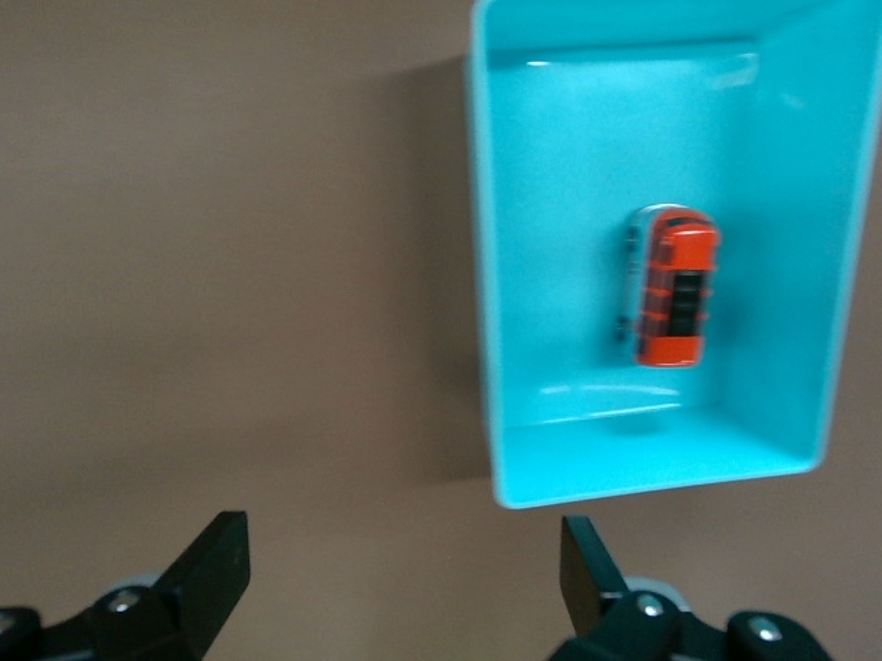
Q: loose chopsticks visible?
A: No.
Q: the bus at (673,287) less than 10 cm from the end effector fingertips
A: No.
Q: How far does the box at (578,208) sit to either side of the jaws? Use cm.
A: right: 11.8
